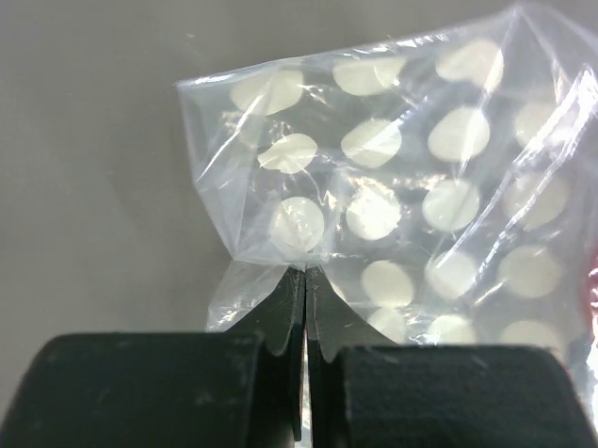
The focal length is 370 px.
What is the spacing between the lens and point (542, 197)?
0.182 m

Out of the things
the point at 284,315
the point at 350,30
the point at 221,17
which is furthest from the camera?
the point at 350,30

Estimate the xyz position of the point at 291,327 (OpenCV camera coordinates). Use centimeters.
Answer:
(-0.2, 2.4, 8.4)

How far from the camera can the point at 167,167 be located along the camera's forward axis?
0.170m

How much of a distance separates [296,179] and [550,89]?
0.139 metres

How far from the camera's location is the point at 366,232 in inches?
6.40

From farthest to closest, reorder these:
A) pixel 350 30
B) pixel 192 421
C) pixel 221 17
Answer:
pixel 350 30
pixel 221 17
pixel 192 421

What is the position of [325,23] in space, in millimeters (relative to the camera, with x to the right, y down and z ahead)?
(14, -107, 193)

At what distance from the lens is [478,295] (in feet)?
0.587

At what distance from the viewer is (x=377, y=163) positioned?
0.166 m

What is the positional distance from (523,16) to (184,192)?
19.0 centimetres

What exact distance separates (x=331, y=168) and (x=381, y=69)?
0.054 m

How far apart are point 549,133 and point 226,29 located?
0.552 feet

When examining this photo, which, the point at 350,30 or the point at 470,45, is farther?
the point at 350,30

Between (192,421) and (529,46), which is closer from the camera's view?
(192,421)

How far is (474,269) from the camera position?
17.7cm

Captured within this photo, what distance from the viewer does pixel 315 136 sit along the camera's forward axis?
6.51 inches

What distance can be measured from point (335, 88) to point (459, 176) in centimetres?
7.1

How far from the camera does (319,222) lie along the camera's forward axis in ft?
0.523

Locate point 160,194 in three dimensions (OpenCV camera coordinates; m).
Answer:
(-0.064, -0.014, 0.170)

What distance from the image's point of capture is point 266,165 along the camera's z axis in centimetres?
16.2

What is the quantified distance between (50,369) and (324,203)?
5.28 inches
